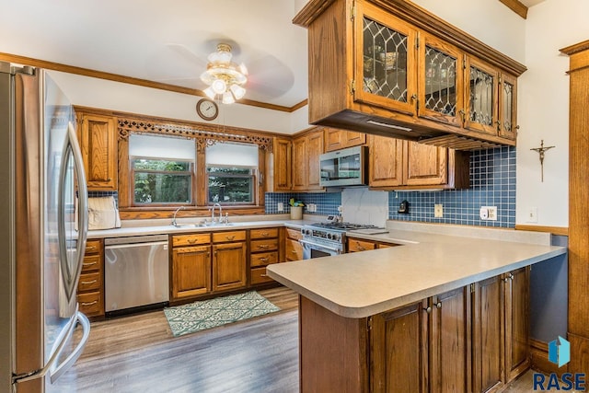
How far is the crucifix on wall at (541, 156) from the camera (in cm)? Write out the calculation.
Edges: (554, 145), (541, 182)
Actual size ≈ 29.5 cm
Size in the image = sqrt((554 - 541)^2 + (182 - 145)^2) = 39 px
Focal length ≈ 280 px
Depth = focal length * actual size / size in the image = 280 * 29.5 / 39 = 211.8 cm
